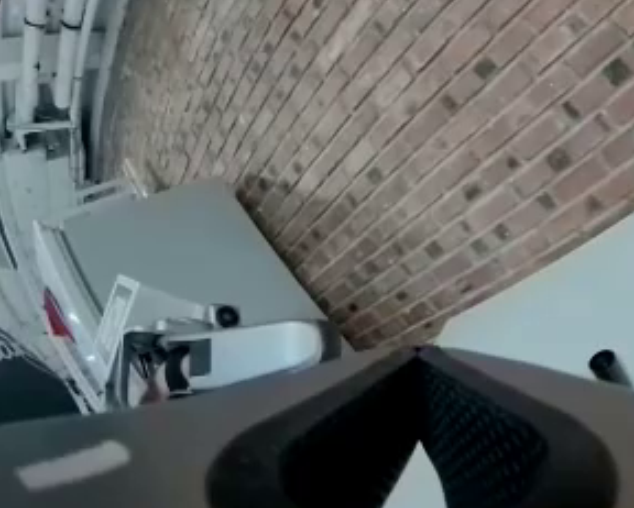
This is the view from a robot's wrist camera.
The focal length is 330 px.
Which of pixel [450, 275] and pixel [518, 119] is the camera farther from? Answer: pixel [450, 275]
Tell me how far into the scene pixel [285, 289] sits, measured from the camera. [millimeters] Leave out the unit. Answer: 973
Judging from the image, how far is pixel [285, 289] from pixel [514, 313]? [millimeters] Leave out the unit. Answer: 613
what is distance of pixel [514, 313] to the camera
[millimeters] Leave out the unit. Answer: 555
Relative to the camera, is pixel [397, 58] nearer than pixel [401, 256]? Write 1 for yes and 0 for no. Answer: 1
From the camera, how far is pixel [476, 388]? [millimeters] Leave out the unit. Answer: 80
